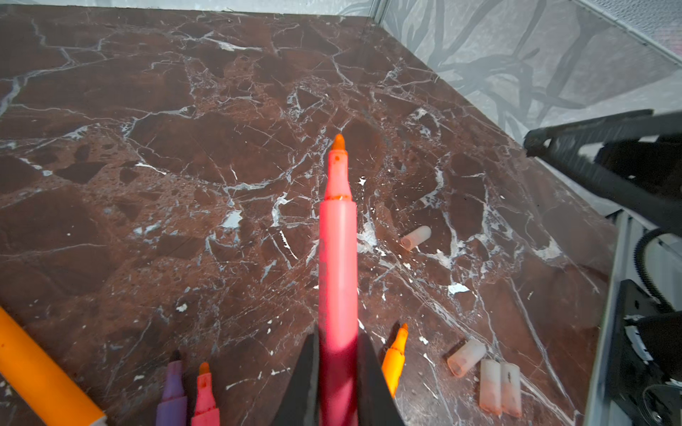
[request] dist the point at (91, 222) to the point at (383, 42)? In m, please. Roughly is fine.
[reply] Approximately 0.62 meters.
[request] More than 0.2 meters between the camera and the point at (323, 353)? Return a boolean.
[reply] False
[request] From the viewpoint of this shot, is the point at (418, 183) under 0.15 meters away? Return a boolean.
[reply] False
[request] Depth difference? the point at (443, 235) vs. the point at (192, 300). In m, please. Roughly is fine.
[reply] Approximately 0.12 meters.
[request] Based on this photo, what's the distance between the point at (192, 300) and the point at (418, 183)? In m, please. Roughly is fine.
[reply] Approximately 0.29 meters.
